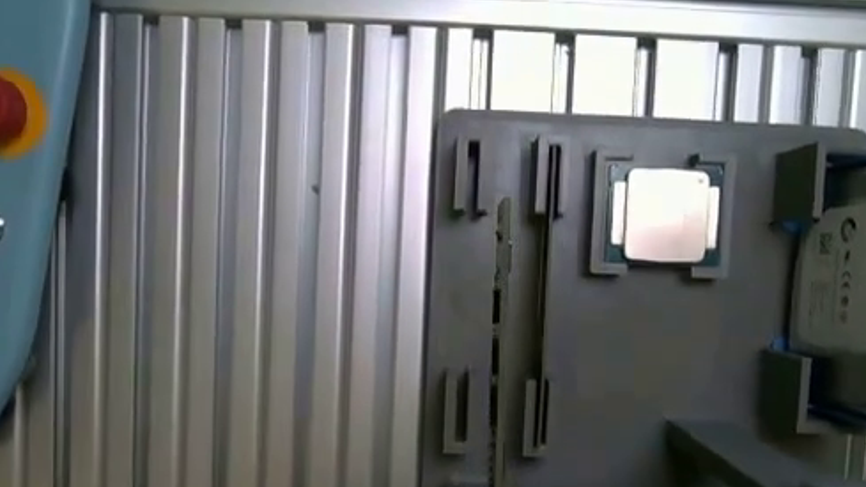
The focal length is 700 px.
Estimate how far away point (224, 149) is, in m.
0.341
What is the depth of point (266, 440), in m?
0.345
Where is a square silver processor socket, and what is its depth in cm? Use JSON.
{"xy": [666, 209], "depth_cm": 31.9}
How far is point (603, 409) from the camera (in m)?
0.338
